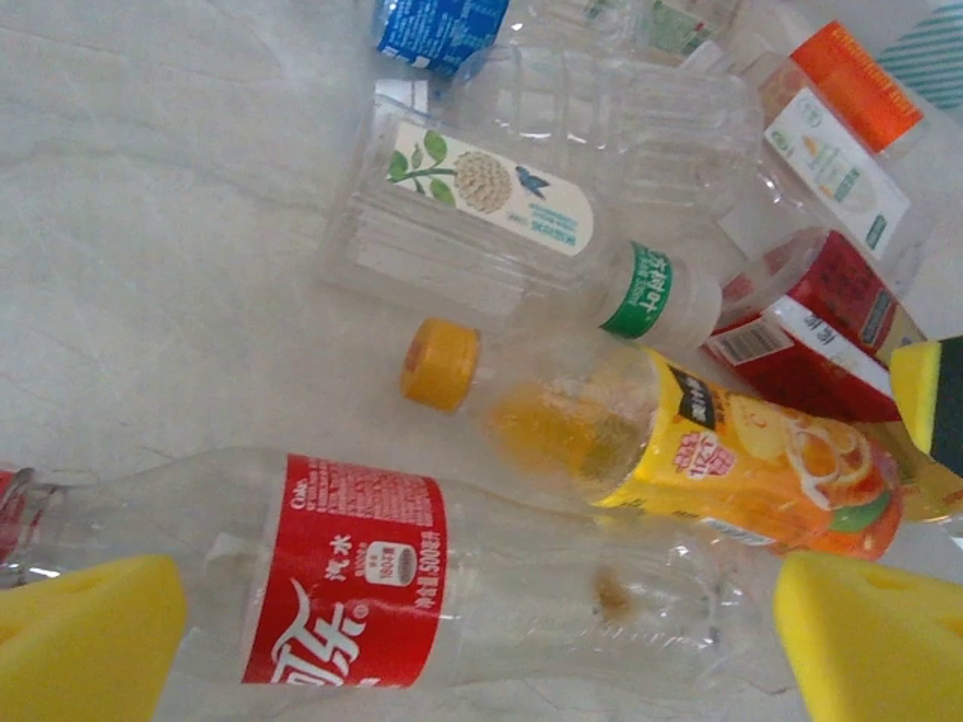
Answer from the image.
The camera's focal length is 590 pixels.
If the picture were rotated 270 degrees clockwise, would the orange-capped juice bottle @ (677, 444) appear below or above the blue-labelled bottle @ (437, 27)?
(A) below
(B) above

(B)

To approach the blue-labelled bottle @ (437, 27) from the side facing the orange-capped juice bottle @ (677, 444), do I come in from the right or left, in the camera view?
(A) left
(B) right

(B)

